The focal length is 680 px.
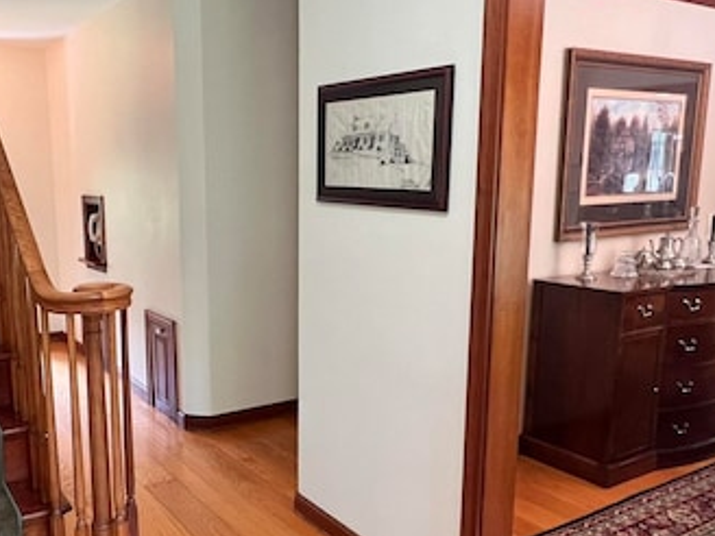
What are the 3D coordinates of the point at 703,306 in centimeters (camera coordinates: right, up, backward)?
(157, -18, -345)

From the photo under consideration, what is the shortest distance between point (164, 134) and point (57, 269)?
2533 millimetres

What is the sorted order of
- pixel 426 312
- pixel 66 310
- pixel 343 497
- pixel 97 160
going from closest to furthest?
1. pixel 66 310
2. pixel 426 312
3. pixel 343 497
4. pixel 97 160

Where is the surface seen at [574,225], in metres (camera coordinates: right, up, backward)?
(1.06, 0.21, -3.65)

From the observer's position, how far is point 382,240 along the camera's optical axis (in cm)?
237

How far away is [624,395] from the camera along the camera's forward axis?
3.28 meters

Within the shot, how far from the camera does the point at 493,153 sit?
77.3 inches

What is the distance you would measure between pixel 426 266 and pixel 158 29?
236cm

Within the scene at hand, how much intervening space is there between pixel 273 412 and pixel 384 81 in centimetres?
238

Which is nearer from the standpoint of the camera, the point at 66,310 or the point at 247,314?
the point at 66,310

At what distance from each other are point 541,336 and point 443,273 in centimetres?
155

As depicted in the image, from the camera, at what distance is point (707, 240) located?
434cm

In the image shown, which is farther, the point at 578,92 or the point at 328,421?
the point at 578,92

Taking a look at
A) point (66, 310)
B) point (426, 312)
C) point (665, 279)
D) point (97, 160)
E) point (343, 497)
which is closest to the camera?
point (66, 310)

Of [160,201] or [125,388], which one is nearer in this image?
[125,388]

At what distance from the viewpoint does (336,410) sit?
2661 millimetres

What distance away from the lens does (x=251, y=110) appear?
146 inches

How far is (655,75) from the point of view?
12.6 feet

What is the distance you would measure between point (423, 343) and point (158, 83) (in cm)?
235

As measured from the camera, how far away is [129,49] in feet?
13.2

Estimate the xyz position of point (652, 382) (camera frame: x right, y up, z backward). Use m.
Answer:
(1.33, -0.53, -3.38)

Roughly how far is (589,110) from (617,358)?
1233 mm

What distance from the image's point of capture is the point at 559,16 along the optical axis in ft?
11.2
